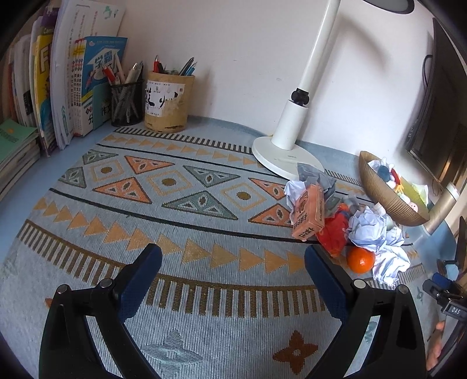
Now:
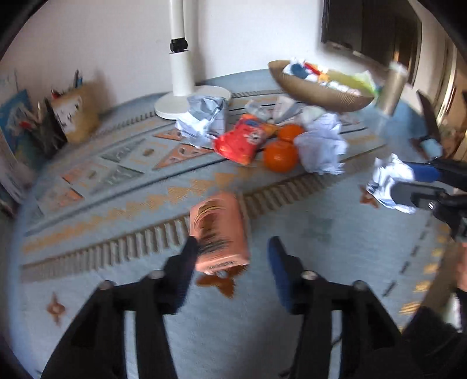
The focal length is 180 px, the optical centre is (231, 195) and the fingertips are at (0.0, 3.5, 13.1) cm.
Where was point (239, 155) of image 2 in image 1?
[333, 246]
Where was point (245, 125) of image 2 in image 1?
[343, 217]
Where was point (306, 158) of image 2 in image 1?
[377, 267]
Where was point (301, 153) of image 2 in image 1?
[375, 261]
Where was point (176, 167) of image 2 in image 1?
[273, 230]
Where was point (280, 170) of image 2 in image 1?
[358, 272]
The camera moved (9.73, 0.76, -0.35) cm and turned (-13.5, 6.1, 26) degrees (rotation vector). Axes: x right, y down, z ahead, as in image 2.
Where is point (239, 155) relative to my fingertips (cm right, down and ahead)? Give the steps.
Same point in image 1: (333, 246)
Lens distortion: too large to triangulate
Depth by eye ~ 20.3 cm
Right of the camera = (x - centre x) * depth / focal length = (239 - 231) * 20.3 / 180 = 0.9 cm
Down from the camera = (y - centre y) * depth / focal length = (155 - 195) * 20.3 / 180 = -4.5 cm
From the fingertips = (right, down, depth) - fingertips = (0.9, -4.5, 20.3) - (0.0, 3.5, 13.1) = (0.9, -8.0, 7.2) cm
Is that point where the fingertips would close? no
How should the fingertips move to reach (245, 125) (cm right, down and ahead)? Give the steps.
Same point in image 1: (343, 217)
Lens distortion: too large to triangulate
Depth by eye ~ 22.0 cm
Right of the camera ~ 1.8 cm
Down from the camera ~ -9.1 cm
From the fingertips = (right, down, depth) - fingertips = (1.8, -9.1, 22.0) - (0.0, 3.5, 13.1) = (1.8, -12.6, 8.9) cm
Is that point where the fingertips would close? no
